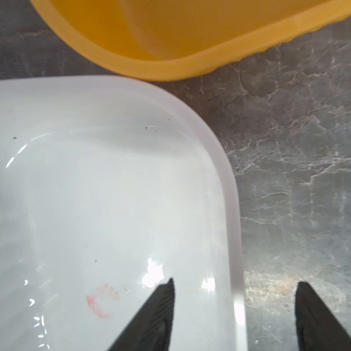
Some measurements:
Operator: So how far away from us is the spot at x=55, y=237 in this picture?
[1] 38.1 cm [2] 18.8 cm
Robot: [2]
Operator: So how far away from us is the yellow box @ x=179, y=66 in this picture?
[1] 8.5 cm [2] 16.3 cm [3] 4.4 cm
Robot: [1]
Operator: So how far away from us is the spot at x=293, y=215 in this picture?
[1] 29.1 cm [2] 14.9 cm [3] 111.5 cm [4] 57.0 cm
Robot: [2]
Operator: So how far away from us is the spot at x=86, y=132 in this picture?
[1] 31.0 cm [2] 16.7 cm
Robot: [2]
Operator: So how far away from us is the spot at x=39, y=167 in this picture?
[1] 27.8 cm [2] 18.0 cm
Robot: [2]
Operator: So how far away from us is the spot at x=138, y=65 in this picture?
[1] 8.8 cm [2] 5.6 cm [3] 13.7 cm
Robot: [1]
